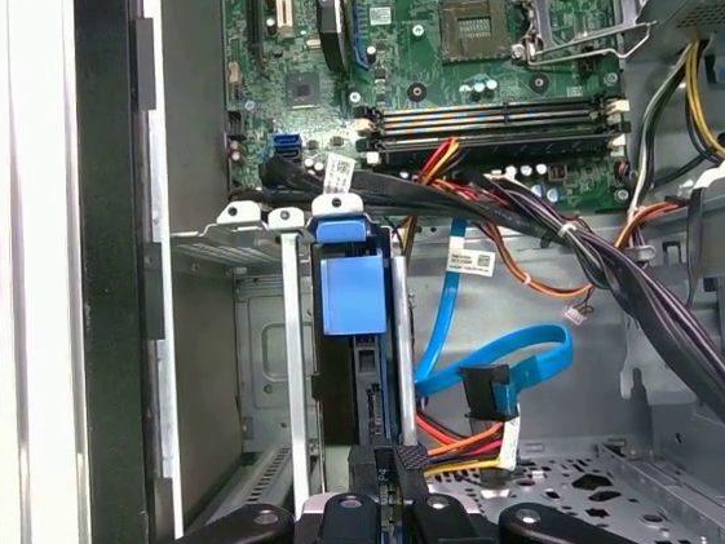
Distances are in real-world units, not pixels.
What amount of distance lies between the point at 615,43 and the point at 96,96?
0.288 metres

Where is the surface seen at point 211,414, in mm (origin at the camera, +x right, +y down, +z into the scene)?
(-75, 70, 252)

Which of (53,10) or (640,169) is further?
(53,10)

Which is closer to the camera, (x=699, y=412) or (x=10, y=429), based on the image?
(x=699, y=412)

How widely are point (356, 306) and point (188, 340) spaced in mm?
99

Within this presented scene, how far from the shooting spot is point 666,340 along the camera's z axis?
20.2cm

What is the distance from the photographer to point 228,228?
0.182m

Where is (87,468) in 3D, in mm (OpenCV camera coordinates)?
(-86, 62, 157)

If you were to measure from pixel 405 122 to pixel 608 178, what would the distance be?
0.128m

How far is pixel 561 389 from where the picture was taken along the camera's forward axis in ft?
1.059

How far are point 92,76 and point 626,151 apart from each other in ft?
0.948

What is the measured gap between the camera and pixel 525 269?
32.1 centimetres

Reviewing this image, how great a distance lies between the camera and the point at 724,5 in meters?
0.266

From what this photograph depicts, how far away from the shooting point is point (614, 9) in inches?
12.23

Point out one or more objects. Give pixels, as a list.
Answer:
- light-blue flat cable [498, 352]

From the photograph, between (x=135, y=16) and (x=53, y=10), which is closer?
(x=135, y=16)

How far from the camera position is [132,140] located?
0.163 m

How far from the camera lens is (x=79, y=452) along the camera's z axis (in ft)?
1.097
